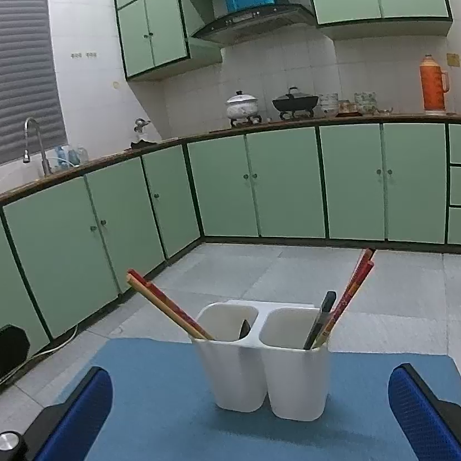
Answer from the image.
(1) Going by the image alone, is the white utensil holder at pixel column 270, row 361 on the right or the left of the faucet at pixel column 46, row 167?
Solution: right
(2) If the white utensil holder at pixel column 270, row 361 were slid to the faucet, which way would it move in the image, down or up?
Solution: up
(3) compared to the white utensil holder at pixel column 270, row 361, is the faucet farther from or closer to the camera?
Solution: farther
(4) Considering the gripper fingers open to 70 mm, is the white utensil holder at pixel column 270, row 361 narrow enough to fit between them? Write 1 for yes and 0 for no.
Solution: 0
